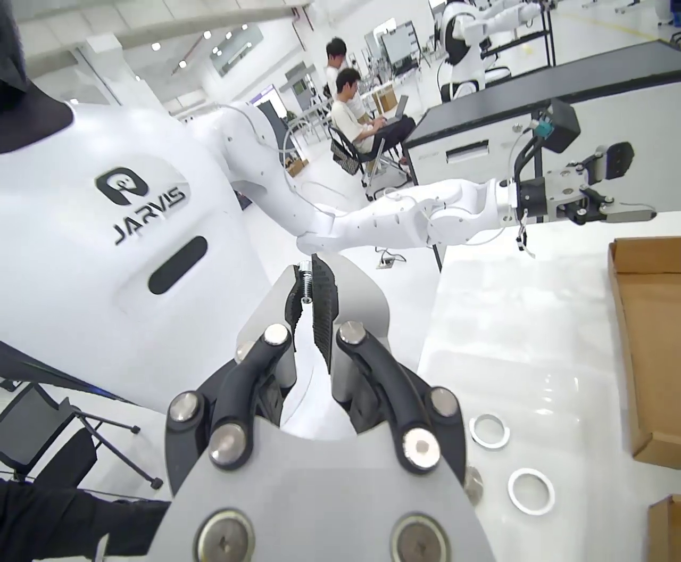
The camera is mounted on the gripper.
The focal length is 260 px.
Could you check which is nearer to the camera, the small bolt at (x=305, y=270) or point (x=280, y=316)? Answer in a sentence.
Of the small bolt at (x=305, y=270) and point (x=280, y=316), the lower depth value goes to point (x=280, y=316).
Depth estimate for point (x=370, y=349), please. Answer in a sentence.
From the viewpoint of this photo, point (x=370, y=349) is 8.1 cm away.
How far would I have to move to get from the small bolt at (x=305, y=270) to point (x=407, y=305) in a straight line? Answer in a sentence.
The small bolt at (x=305, y=270) and point (x=407, y=305) sit about 145.7 cm from each other.
Estimate the distance from the camera to point (x=202, y=33). Answer in a sentence.
Point (x=202, y=33) sits 442.6 cm from the camera.
how far between point (x=516, y=434) and point (x=374, y=434)
Answer in a sentence.
Point (x=374, y=434) lies at a distance from point (x=516, y=434) of about 38.6 cm.
